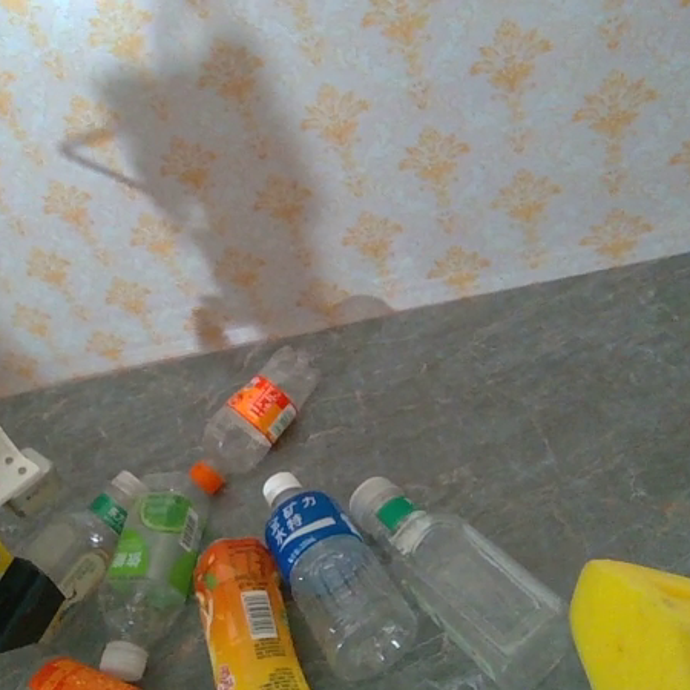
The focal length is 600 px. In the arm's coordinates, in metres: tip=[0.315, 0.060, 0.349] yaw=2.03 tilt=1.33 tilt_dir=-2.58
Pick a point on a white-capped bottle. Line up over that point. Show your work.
White-capped bottle: pixel (147, 583)
Going straight down, the gripper lands: below the picture
Gap right in the picture ≈ -0.214 m
Gap up in the picture ≈ 0.184 m
Picture right, in the arm's axes = (cos(yaw), sin(yaw)) = (cos(2.03), sin(2.03)) = (-0.443, 0.896)
Picture up, in the arm's axes = (-sin(yaw), cos(yaw)) = (-0.896, -0.443)
Move = gap right × picture right + gap up × picture up = -0.214 × (-0.443, 0.896) + 0.184 × (-0.896, -0.443) = (-0.070, -0.273) m
New position = tip + move = (0.315, 0.060) + (-0.070, -0.273) = (0.245, -0.213) m
Distance to move = √((-0.070)² + (-0.273)²) = 0.282 m
Lined up before moving (within 0.02 m)? 0.282 ≥ 0.02, so no
